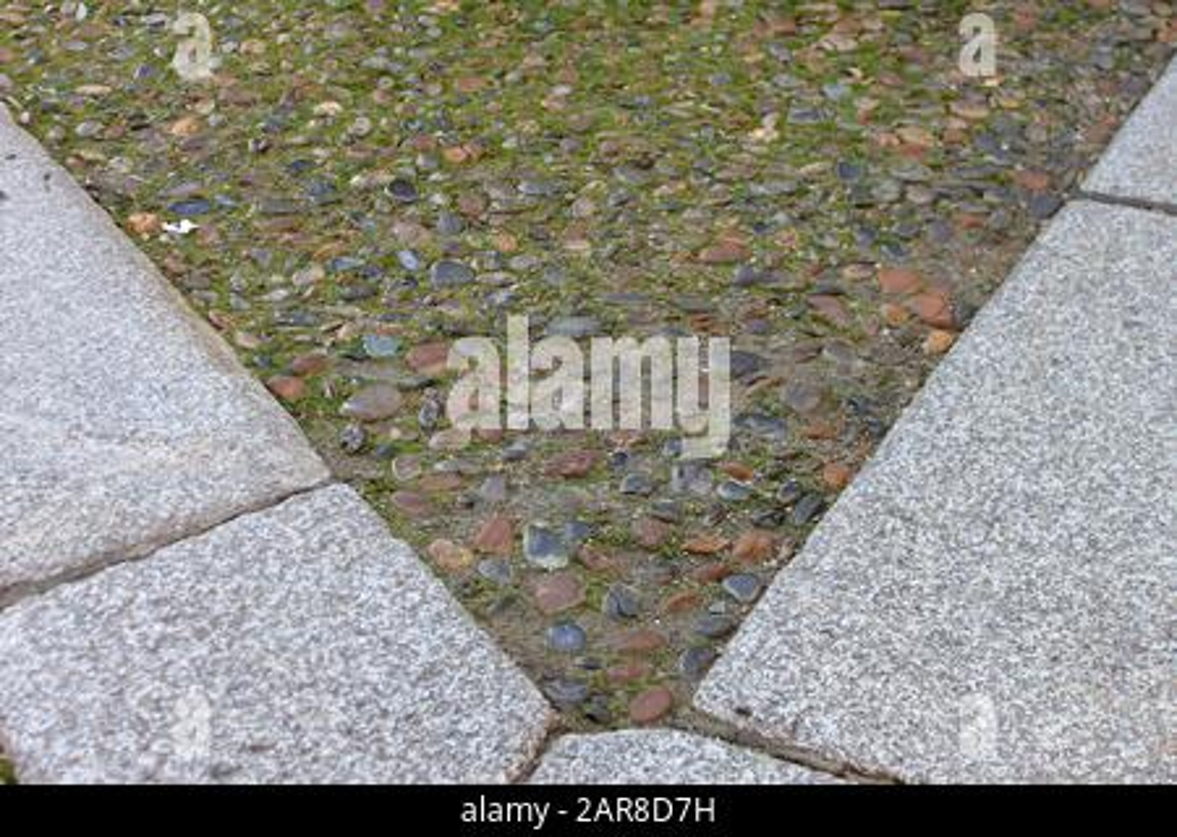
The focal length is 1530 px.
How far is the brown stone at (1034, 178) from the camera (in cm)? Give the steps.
Opposite edges: (1015, 177), (1050, 182)
True span ≈ 6.8 cm
Span in pixels = √((1050 − 1015)² + (182 − 177)²) = 35 px
Distance = focal length × true span ÷ span in pixels = 1530 × 6.8 ÷ 35 = 297.3 cm
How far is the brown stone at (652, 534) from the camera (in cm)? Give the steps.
Opposite edges: (631, 531), (671, 531)
True span ≈ 5.5 cm
Span in pixels = 671 − 631 = 40 px
Distance = focal length × true span ÷ span in pixels = 1530 × 5.5 ÷ 40 = 210.4 cm
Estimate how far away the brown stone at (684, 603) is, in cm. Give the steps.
Opposite edges: (663, 609), (699, 596)
True span ≈ 5.0 cm
Span in pixels = √((699 − 663)² + (609 − 596)²) = 38 px
Distance = focal length × true span ÷ span in pixels = 1530 × 5.0 ÷ 38 = 201.3 cm
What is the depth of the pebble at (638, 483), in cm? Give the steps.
Opposite edges: (619, 483), (654, 483)
True span ≈ 4.9 cm
Span in pixels = 654 − 619 = 35 px
Distance = focal length × true span ÷ span in pixels = 1530 × 4.9 ÷ 35 = 214.2 cm
